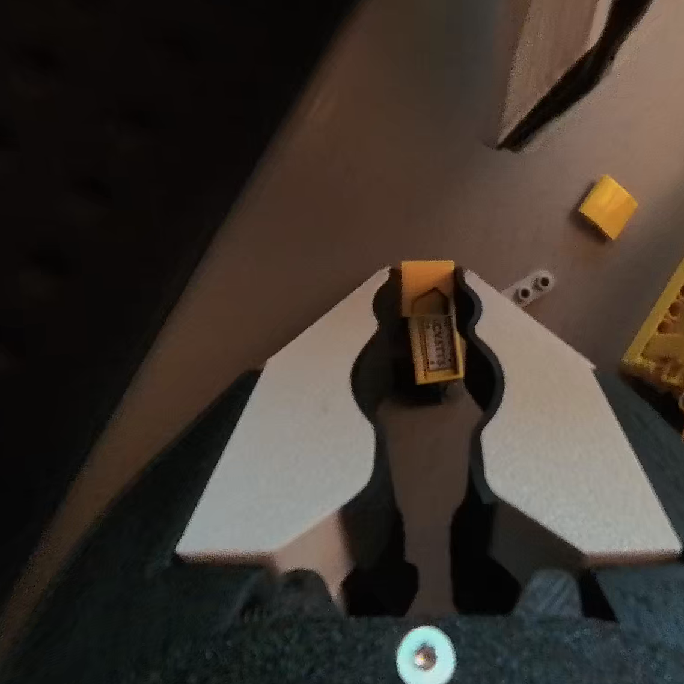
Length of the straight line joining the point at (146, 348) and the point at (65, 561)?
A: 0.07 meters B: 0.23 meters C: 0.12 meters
A
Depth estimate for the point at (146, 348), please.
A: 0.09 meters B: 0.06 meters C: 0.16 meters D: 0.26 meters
C
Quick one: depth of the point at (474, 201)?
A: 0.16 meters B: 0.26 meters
A
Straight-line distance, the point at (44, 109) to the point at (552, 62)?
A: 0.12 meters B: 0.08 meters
A
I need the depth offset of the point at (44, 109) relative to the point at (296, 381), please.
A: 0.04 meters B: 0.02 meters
A
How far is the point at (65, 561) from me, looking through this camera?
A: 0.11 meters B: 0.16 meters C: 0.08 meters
B
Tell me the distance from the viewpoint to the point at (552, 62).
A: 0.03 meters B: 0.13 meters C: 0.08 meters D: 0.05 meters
C
